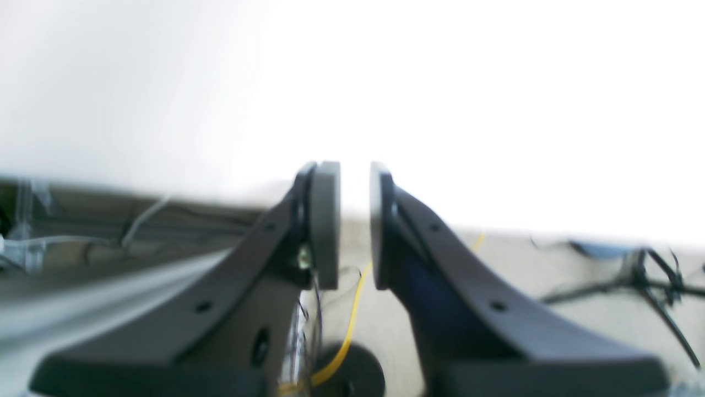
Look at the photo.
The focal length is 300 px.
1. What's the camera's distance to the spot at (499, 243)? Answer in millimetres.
Roughly 897 millimeters
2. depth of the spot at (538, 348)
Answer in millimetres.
Roughly 46 millimeters
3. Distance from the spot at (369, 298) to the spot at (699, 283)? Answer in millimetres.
Roughly 997 millimeters
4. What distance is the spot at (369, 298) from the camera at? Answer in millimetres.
Roughly 892 millimeters
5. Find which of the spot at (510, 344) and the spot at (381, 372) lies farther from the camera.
The spot at (381, 372)
